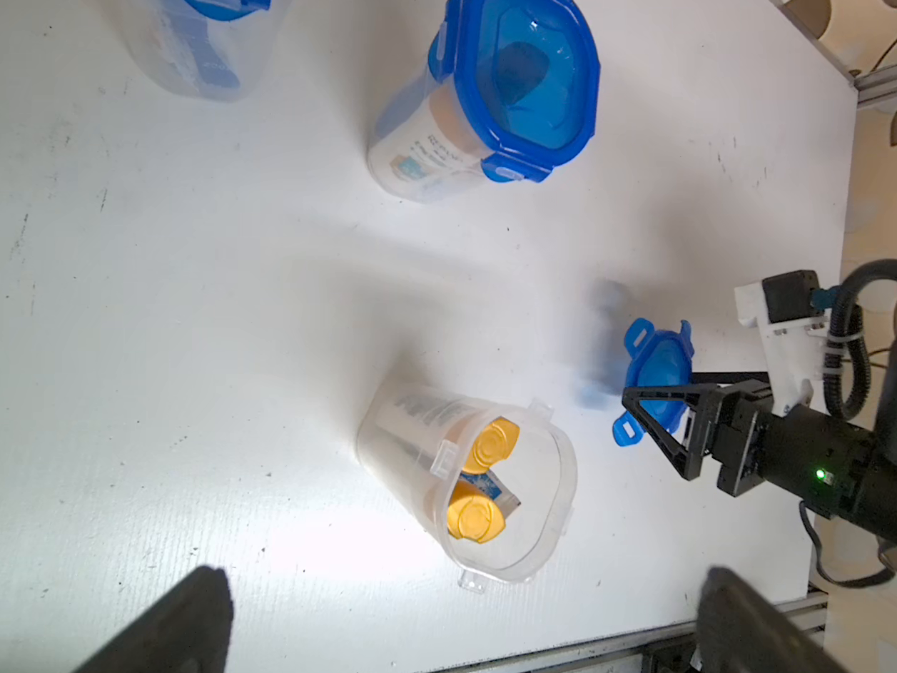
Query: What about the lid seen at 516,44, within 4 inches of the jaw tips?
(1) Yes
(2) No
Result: (2)
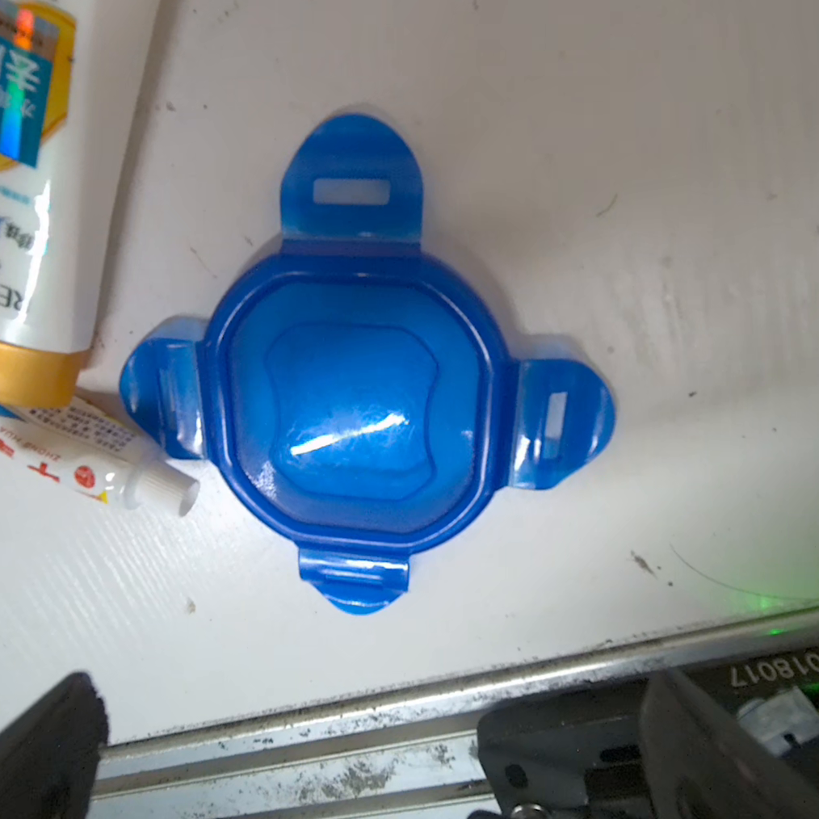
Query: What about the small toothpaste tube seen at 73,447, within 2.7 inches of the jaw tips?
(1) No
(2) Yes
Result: (1)
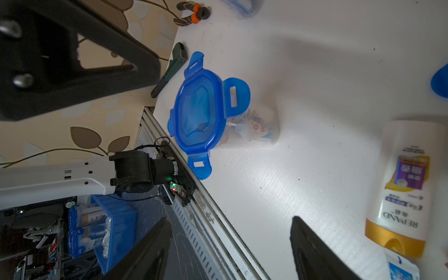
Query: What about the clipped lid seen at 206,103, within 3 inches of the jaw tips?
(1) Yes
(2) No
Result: (2)
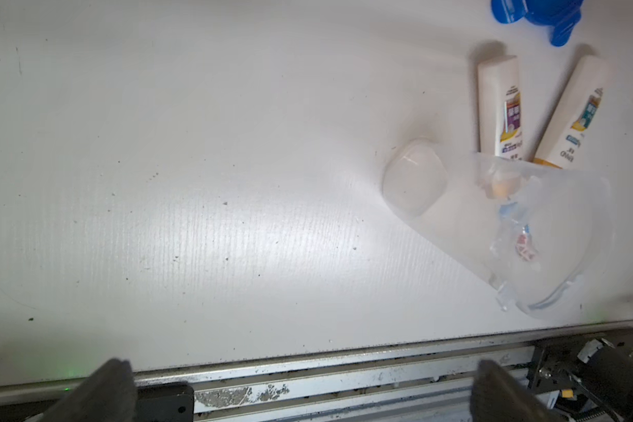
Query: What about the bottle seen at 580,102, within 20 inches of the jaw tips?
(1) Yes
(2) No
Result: (1)
